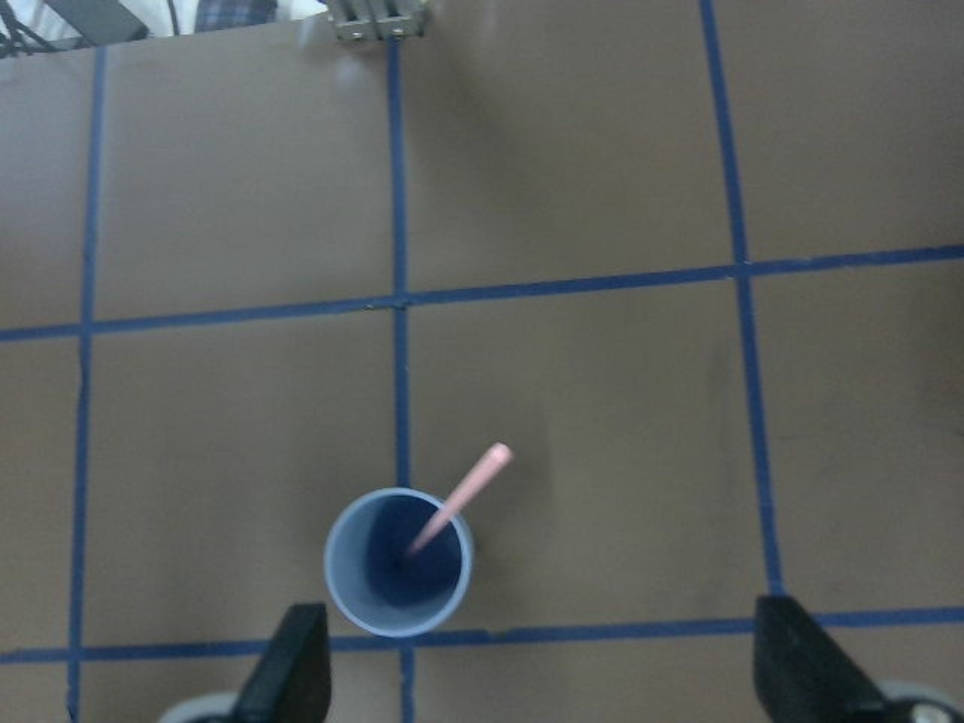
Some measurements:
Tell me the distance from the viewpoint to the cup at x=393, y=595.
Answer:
about 45.1 cm
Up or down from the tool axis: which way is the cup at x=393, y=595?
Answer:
down
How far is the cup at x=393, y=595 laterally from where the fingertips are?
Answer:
left 7.2 cm
